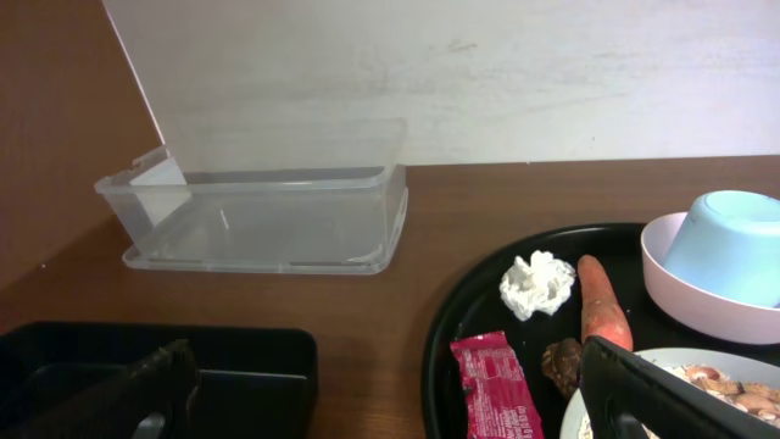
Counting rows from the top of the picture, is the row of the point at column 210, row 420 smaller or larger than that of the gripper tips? larger
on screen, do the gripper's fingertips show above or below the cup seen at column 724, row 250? below
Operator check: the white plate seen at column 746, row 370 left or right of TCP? right
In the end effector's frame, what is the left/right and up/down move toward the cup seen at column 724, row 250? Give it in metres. right 0.229 m, then down 0.065 m
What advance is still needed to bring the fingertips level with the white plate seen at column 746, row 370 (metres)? roughly 0.108 m
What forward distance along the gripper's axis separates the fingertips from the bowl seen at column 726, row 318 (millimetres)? roughly 141 mm
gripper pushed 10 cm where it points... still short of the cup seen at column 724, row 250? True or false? true
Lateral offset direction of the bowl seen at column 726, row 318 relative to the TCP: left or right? right
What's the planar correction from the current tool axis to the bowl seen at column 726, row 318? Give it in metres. right 0.230 m, then down 0.107 m
